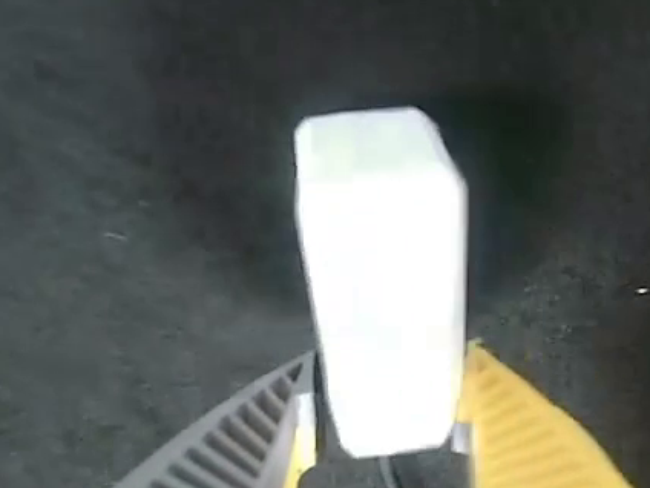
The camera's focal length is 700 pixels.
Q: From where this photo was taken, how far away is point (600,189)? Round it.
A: 5 inches
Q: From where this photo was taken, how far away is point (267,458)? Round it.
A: 4 inches
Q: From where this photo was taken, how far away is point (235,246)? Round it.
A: 5 inches
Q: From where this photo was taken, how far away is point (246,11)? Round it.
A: 4 inches
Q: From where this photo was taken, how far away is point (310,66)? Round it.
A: 5 inches
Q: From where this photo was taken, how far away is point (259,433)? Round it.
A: 4 inches
